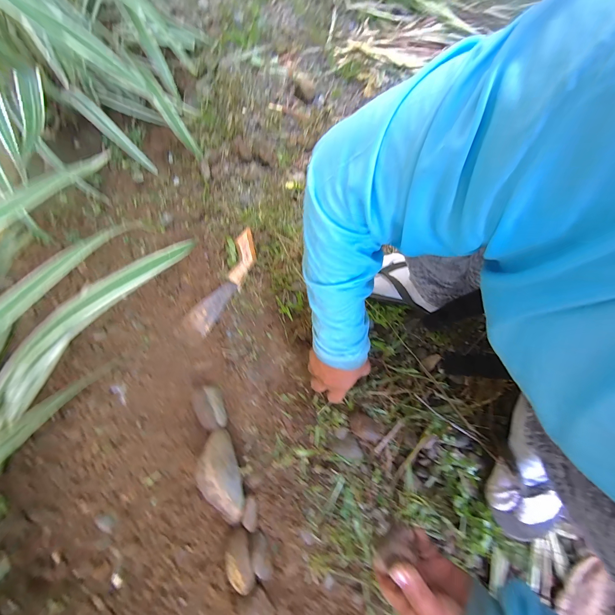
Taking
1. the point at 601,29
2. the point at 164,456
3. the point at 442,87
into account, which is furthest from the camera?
the point at 164,456

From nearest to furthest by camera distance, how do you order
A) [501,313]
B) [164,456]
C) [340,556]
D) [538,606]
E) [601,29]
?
[601,29] → [501,313] → [538,606] → [340,556] → [164,456]

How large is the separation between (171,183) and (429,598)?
0.877 m

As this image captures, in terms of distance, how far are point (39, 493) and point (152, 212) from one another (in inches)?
23.24

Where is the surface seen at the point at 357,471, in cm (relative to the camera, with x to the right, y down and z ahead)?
(8.6, 28.0, 45.5)

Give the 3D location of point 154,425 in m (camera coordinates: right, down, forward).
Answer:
(-0.279, 0.213, 0.483)

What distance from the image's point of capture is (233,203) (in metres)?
0.647

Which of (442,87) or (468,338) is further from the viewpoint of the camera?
(468,338)

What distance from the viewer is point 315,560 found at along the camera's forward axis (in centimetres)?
41.6

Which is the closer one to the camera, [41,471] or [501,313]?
[501,313]

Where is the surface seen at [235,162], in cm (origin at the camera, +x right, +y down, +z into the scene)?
(-18.6, -37.6, 69.1)

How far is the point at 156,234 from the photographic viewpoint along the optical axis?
2.103 ft

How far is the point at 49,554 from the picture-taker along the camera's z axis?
1.396ft

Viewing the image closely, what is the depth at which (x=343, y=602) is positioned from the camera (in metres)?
0.402

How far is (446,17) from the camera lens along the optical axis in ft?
2.659

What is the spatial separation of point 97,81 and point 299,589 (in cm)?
111.7

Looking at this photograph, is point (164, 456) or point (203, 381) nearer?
point (164, 456)

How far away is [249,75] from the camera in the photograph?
77.1 centimetres

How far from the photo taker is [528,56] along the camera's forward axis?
0.109m

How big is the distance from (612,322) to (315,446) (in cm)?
41.7

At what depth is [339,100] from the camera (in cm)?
74.4

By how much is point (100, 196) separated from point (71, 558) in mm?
741

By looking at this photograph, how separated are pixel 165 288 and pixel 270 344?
25.9 centimetres
